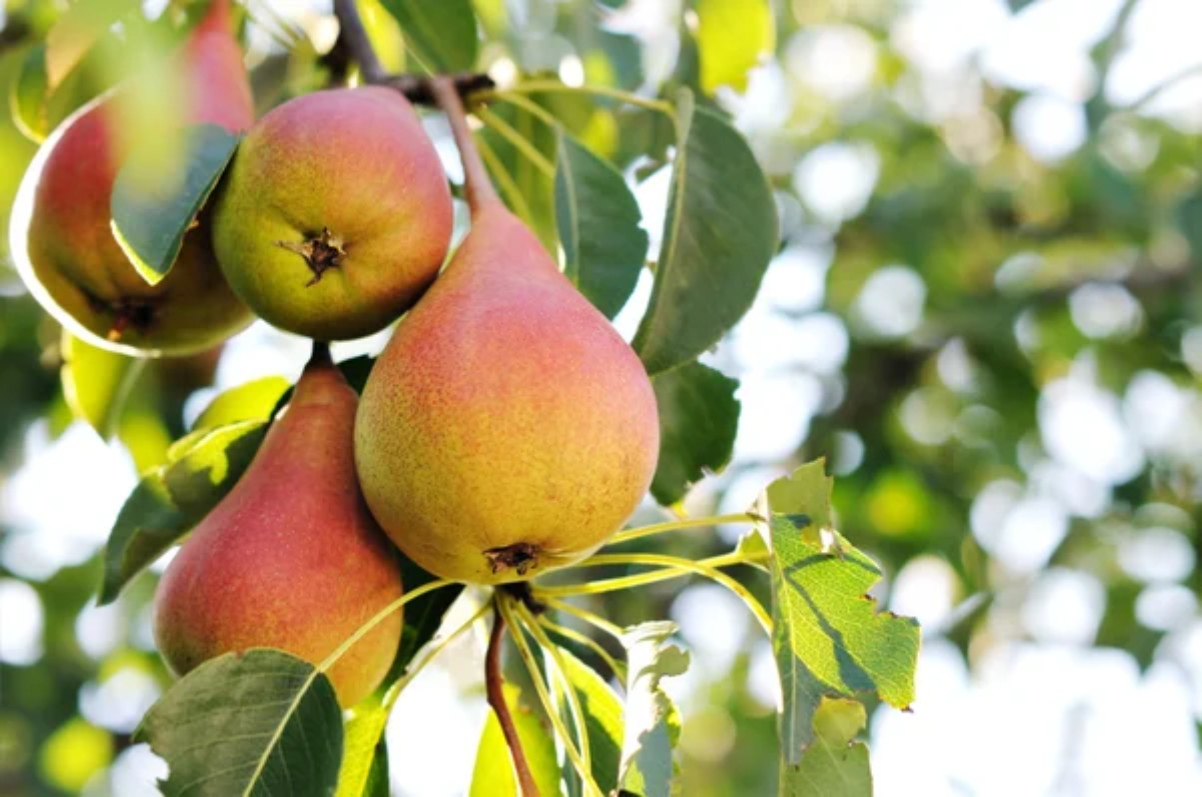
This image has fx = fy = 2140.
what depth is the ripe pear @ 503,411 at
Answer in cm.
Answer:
roughly 41.3 centimeters
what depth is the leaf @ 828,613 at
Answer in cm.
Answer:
roughly 43.3 centimeters
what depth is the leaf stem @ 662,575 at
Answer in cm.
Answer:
roughly 49.1 centimeters
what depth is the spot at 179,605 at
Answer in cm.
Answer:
roughly 43.7 centimeters
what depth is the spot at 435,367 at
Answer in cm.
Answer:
roughly 42.1 centimeters
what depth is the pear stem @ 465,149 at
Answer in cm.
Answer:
roughly 49.6 centimeters
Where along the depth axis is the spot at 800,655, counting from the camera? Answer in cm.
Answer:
roughly 42.4 centimeters
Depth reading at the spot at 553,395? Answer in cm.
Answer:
roughly 41.5 centimeters
